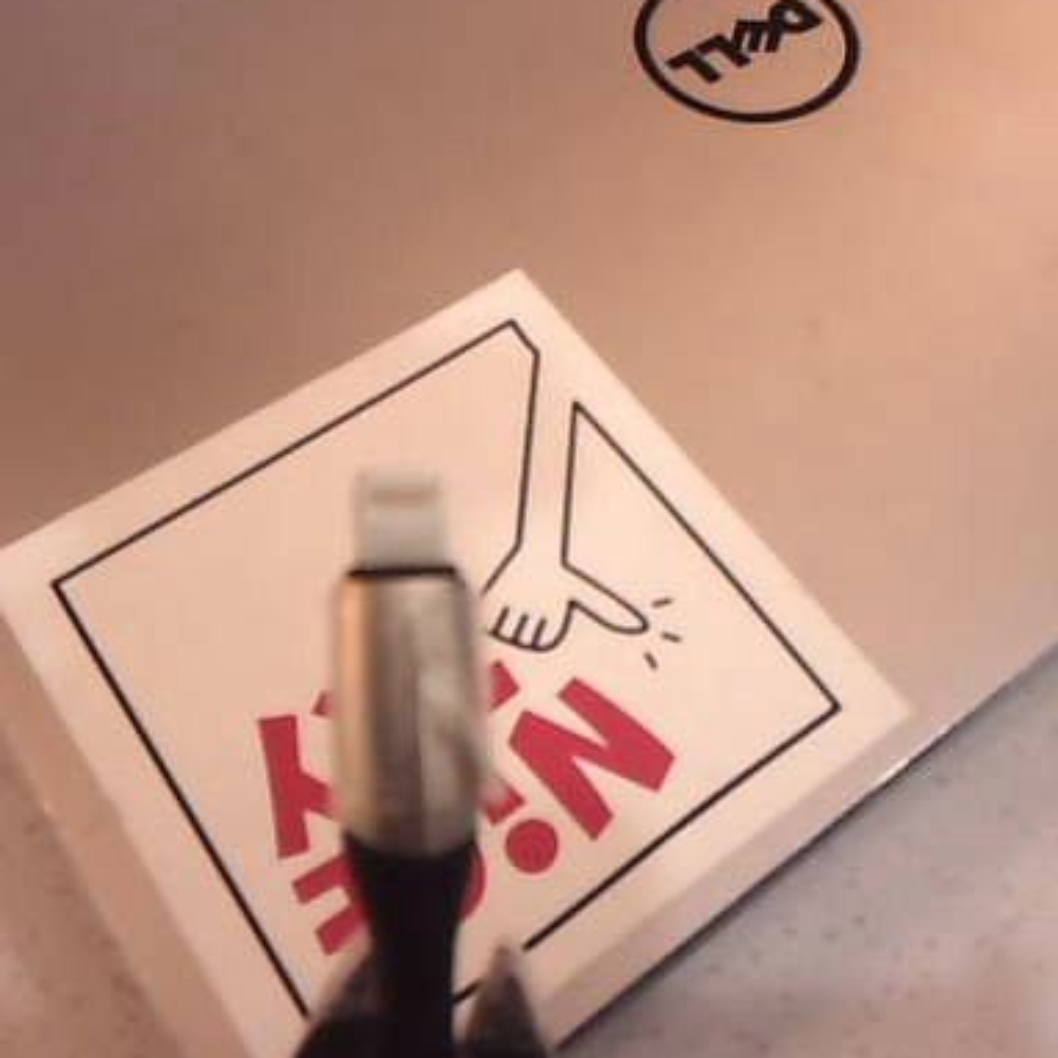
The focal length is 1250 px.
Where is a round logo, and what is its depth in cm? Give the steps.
Location: (738, 40)
Edge pixels: (635, 42), (857, 42)
Apparent size = 857 - 635 = 222 px
Physical size: about 4.0 cm
Depth = focal length * physical size / apparent size = 1250 * 4.0 / 222 = 22.5 cm
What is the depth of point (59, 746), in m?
0.16
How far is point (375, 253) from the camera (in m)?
0.20
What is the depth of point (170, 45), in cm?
22.3
